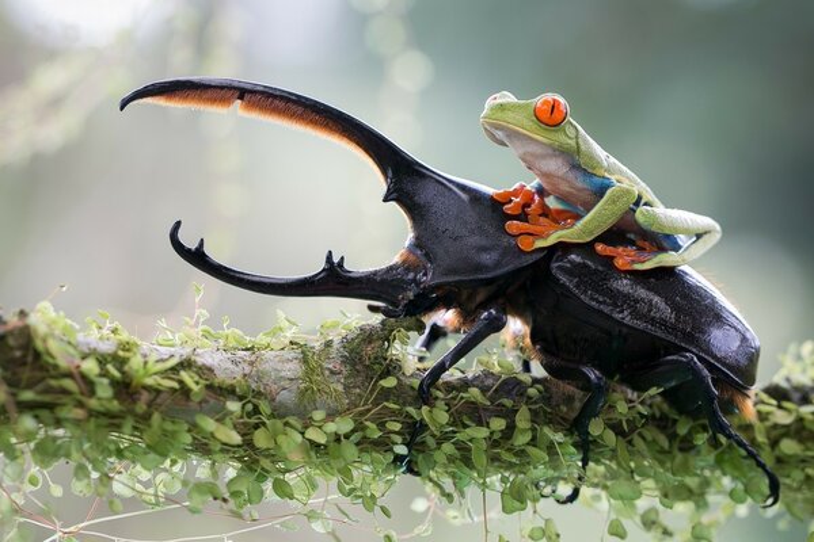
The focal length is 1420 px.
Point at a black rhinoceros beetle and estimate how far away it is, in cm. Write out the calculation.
Location: (506, 279)
Opposite edges: (126, 100), (750, 399)
Size in pixels = √((750 - 126)² + (399 - 100)²) = 692 px
True size ≈ 14.0 cm
Distance = focal length × true size / size in pixels = 1420 × 14.0 / 692 = 28.7 cm
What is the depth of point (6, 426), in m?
0.234
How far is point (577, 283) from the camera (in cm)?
28.5
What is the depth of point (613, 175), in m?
0.290
